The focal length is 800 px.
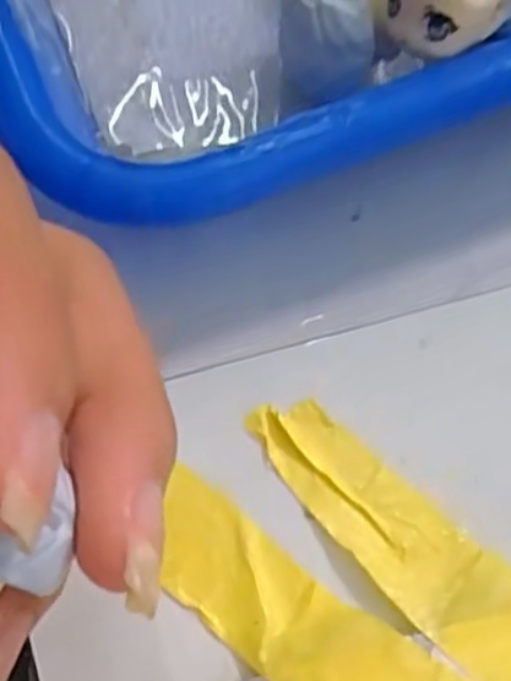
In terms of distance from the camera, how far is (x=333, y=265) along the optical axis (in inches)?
6.66

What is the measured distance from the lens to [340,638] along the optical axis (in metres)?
0.135

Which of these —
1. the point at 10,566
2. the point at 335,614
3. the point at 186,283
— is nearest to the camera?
the point at 10,566

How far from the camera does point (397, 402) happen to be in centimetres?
16.0

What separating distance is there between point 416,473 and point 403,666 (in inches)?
1.46

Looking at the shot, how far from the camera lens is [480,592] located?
0.452 ft

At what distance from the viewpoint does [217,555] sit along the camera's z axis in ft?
0.471

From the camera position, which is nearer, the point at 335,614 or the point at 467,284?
the point at 335,614

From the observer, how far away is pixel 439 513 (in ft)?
0.480

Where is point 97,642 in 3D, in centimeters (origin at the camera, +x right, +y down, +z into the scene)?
(-2.8, 5.3, 13.4)

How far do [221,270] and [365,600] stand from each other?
0.068 meters

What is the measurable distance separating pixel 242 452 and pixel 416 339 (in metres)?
0.043

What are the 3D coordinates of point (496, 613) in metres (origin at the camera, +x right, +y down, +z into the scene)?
(0.043, 0.048, 0.135)

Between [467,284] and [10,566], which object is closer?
[10,566]

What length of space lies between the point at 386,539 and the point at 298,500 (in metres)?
0.018

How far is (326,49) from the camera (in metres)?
0.160

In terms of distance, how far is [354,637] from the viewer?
0.134 m

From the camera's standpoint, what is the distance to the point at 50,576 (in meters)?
0.089

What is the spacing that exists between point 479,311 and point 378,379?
0.026 metres

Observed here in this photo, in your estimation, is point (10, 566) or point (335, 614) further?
point (335, 614)

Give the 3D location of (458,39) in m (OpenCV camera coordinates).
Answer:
(0.035, -0.049, 0.152)

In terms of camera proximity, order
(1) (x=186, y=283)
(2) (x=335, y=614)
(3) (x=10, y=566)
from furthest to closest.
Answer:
(1) (x=186, y=283), (2) (x=335, y=614), (3) (x=10, y=566)

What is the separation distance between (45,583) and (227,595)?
0.058m
